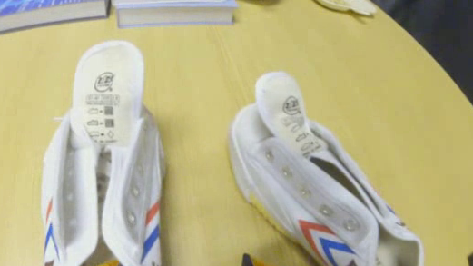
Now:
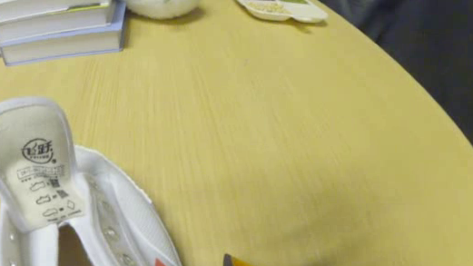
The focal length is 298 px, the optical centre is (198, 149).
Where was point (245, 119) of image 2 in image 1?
[348, 90]
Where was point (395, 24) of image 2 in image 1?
[413, 16]
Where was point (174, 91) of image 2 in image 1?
[294, 64]
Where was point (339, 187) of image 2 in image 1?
[411, 141]
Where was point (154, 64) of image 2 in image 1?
[268, 40]
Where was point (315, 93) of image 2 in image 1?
[383, 75]
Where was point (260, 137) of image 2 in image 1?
[361, 104]
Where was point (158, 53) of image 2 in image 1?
[265, 30]
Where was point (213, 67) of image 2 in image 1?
[312, 47]
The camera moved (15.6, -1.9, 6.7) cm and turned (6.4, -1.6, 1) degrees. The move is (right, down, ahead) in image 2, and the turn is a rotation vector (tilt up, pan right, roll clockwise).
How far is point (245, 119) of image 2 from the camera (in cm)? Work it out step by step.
Same point in image 1: (348, 90)
Lens distortion: too large to triangulate
Depth by eye: about 27.3 cm
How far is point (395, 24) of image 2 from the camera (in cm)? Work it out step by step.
Same point in image 1: (413, 16)
Lens distortion: too large to triangulate
Depth by eye: about 67.3 cm
